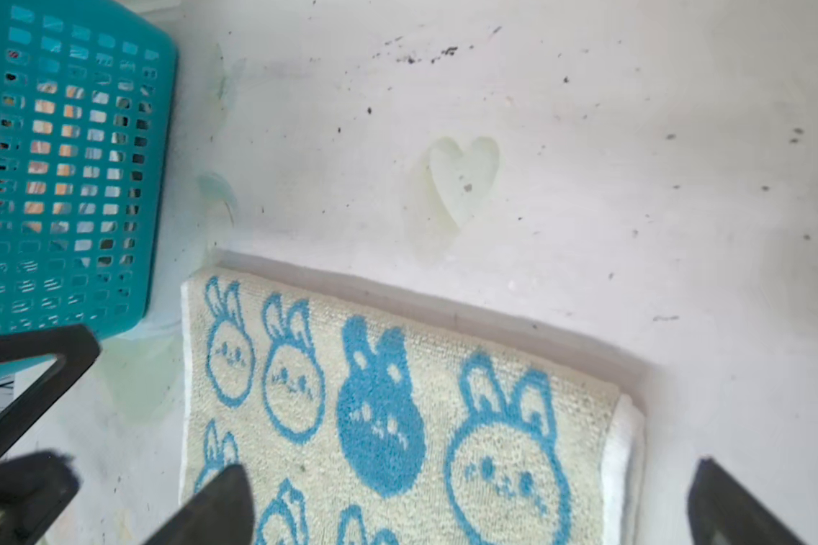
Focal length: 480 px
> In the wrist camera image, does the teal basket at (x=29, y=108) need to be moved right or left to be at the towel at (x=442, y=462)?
right
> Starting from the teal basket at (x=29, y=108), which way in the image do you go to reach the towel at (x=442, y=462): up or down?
down
